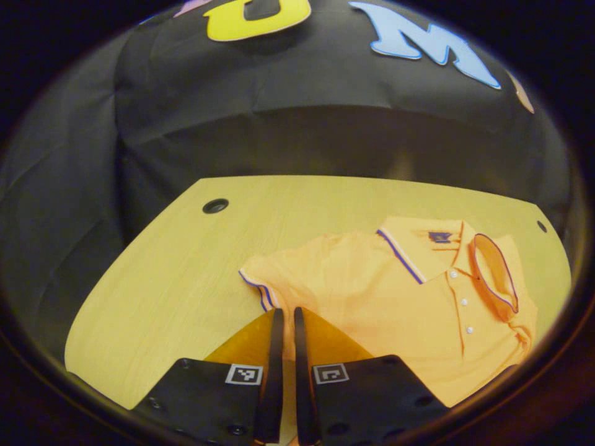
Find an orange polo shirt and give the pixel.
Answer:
(375,291)

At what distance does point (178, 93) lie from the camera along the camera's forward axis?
1.277 ft

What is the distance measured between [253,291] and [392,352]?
164 millimetres

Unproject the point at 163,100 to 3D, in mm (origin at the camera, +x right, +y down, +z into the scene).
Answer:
(-418, -454, 402)

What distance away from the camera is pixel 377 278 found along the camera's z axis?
199 millimetres

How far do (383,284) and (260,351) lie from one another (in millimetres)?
163

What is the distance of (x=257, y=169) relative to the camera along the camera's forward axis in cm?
51.1

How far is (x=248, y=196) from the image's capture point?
41.0cm

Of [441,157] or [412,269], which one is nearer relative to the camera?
[412,269]

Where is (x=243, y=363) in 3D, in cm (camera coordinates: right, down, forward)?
(-2.2, 6.9, 6.3)

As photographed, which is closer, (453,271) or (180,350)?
(180,350)

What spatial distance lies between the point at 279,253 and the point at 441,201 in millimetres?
366

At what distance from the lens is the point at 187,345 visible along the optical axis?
0.143 m

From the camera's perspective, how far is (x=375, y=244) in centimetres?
24.4

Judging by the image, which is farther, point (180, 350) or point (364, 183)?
point (364, 183)

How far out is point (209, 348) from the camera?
0.143m

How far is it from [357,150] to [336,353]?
45.5cm

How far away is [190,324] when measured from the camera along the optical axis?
0.544 ft

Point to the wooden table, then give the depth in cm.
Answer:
(170, 259), 25.8 cm
